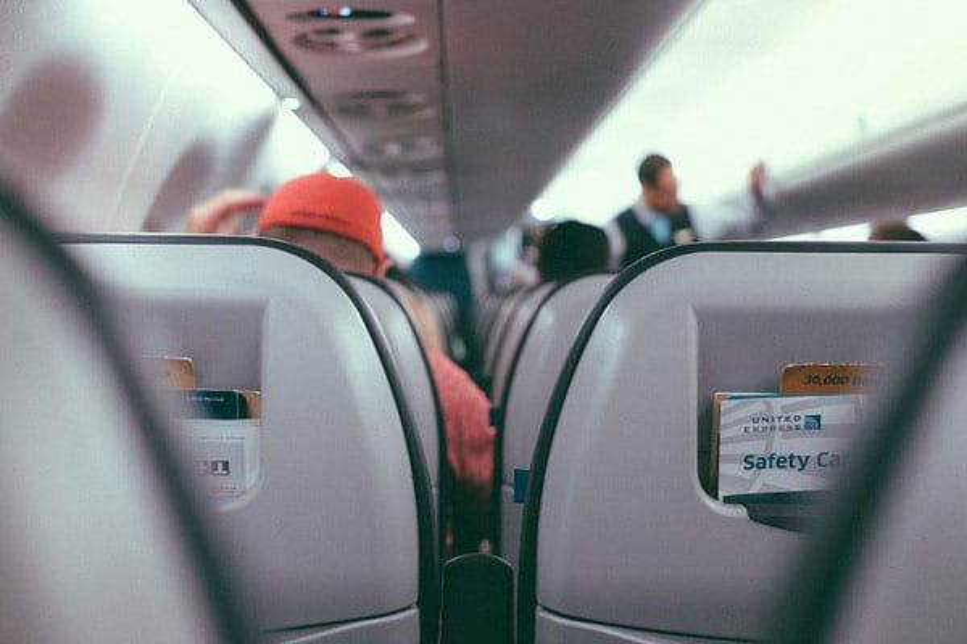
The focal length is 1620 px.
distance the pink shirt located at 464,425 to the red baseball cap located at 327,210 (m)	0.43
